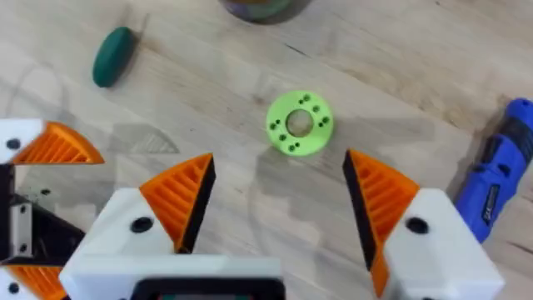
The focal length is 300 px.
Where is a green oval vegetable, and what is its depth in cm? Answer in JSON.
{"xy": [117, 48], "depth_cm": 41.5}
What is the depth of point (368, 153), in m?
0.41
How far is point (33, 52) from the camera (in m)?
0.46
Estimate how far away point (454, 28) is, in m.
0.40
